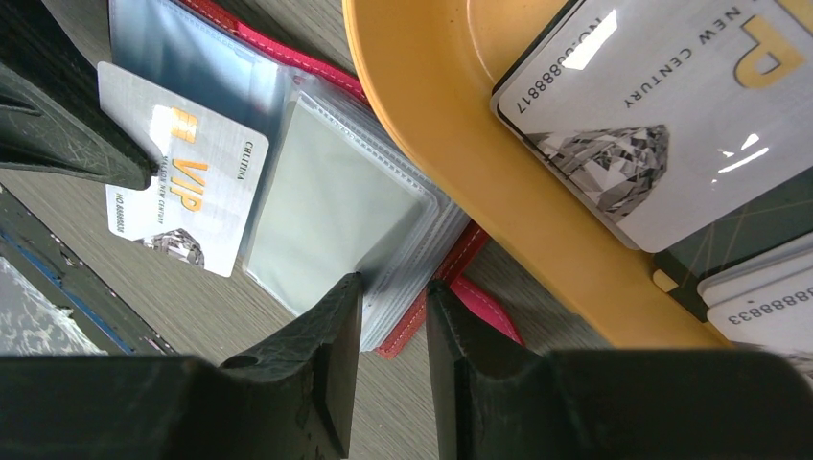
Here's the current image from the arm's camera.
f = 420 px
Operator: How should the gripper move sideways to get away from the pale VIP credit card at (182, 182): to the left or to the right?
Robot: Right
Operator: To place the pale VIP credit card at (182, 182) at the oval tan wooden tray at (451, 163), which direction across the image would it travel, left or right?
Robot: Right
Operator: Okay, so there's the oval tan wooden tray at (451, 163). Is the pale VIP credit card at (182, 182) closer to the camera than that, or farther?
Robot: Farther
